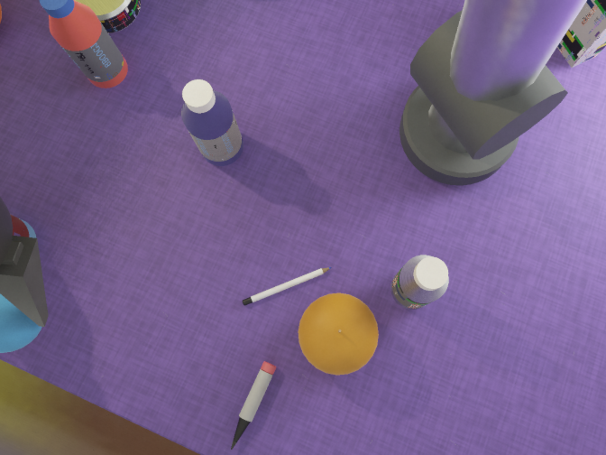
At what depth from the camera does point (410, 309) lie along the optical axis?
0.561m

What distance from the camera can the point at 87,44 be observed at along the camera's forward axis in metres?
0.567

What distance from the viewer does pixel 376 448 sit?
0.529 m

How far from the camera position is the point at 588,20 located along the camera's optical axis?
57.4cm

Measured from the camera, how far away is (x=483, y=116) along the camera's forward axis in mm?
458

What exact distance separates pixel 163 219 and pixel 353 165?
237mm

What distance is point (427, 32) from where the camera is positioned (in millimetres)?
653

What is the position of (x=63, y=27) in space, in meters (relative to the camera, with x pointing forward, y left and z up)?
(0.543, 0.255, 0.213)

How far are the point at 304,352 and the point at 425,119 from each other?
0.300 metres

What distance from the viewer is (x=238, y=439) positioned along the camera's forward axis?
0.528m

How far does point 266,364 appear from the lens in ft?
1.775

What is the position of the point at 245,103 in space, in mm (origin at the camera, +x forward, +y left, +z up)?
(636, 72, 157)

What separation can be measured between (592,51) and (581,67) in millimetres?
27

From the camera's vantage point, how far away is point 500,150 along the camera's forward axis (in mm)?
572

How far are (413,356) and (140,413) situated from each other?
0.303 meters

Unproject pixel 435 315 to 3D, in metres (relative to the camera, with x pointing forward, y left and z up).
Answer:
(0.562, -0.149, -0.099)

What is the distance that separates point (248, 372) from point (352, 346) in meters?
0.135
